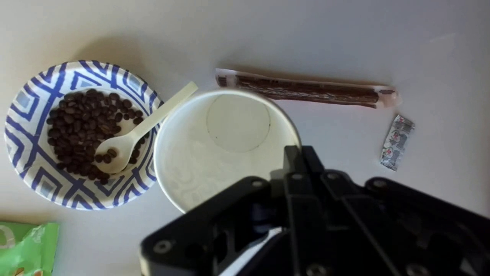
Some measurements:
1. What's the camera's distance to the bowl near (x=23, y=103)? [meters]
0.265m
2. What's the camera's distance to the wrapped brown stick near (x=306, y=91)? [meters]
0.355m
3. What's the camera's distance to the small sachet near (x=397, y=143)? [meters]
0.398m
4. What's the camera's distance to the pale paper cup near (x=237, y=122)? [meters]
0.228m
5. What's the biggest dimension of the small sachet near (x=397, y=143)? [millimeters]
75mm
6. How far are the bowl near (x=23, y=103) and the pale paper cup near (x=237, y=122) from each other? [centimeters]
20.8cm
